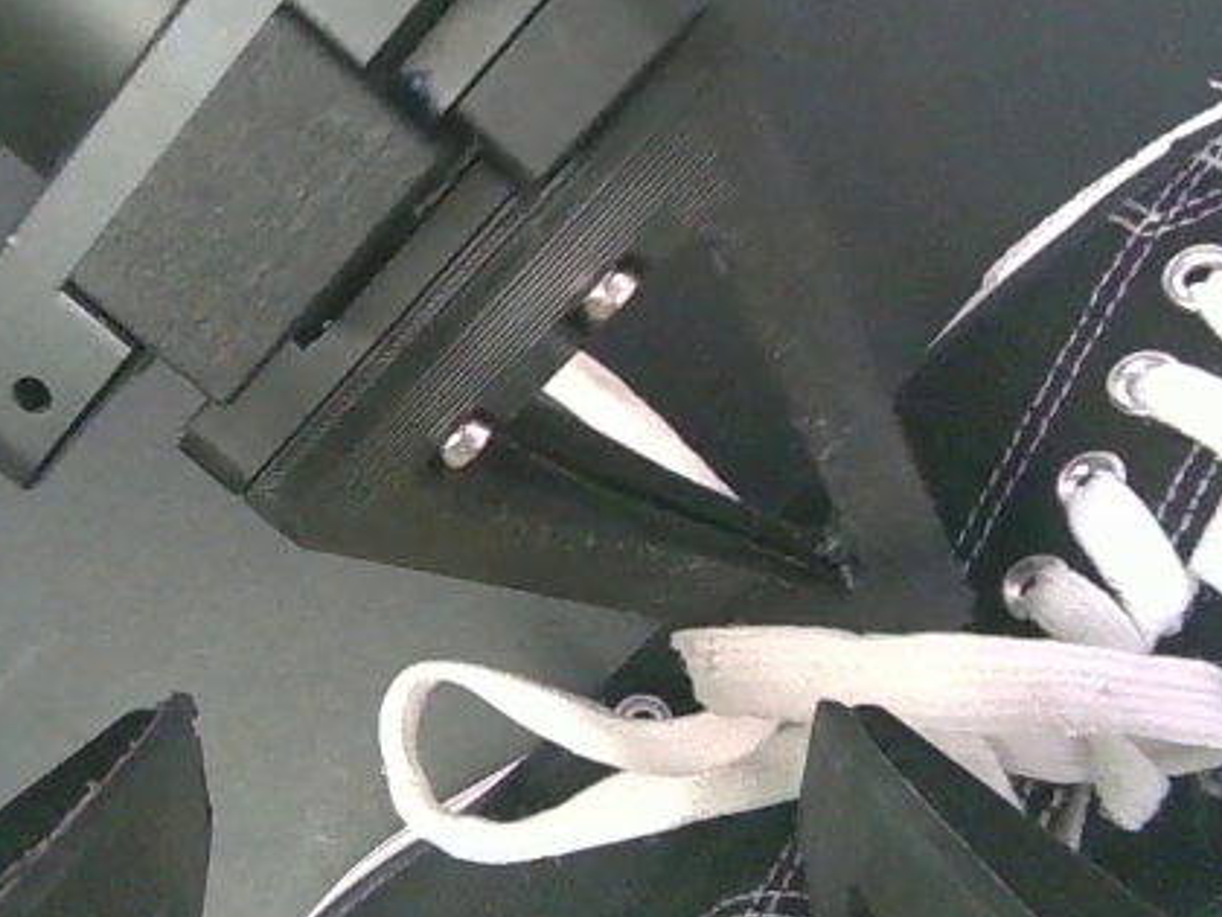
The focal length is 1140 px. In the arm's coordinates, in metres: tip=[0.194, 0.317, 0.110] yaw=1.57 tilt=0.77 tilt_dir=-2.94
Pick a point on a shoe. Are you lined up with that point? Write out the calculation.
Shoe: pixel (1159, 423)
Spot straight below the gripper: (586, 752)
Error right in the picture ≈ 0.077 m
Error up in the picture ≈ 0.041 m
Picture right, in the arm's axes = (cos(yaw), sin(yaw)) = (cos(1.57), sin(1.57)) = (0.001, 1.000)
Picture up, in the arm's axes = (-sin(yaw), cos(yaw)) = (-1.000, 0.001)
Move = error right · picture right + error up · picture up = 0.077 · (0.001, 1.000) + 0.041 · (-1.000, 0.001) = (-0.041, 0.077) m
Goal = tip + move = (0.194, 0.317) + (-0.041, 0.077) = (0.153, 0.394) m
Distance to move = √((-0.041)² + 0.077²) = 0.087 m
Lined up (within 0.02 m)? 0.087 ≥ 0.02, so no
